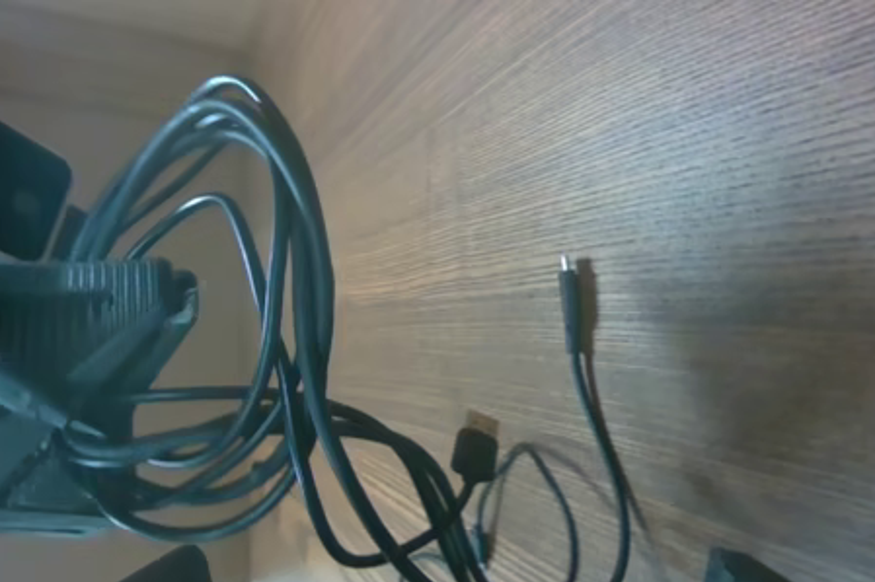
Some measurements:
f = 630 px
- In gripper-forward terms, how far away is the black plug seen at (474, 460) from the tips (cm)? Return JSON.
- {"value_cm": 20.4}
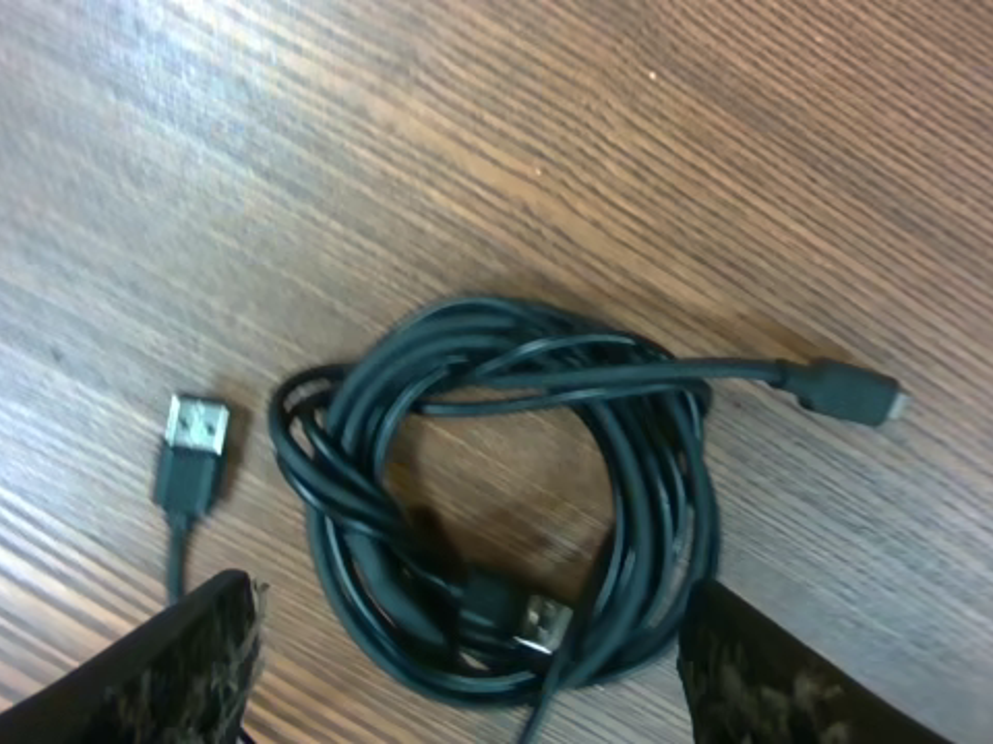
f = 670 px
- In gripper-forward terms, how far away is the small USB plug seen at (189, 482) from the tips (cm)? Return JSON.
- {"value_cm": 6.3}
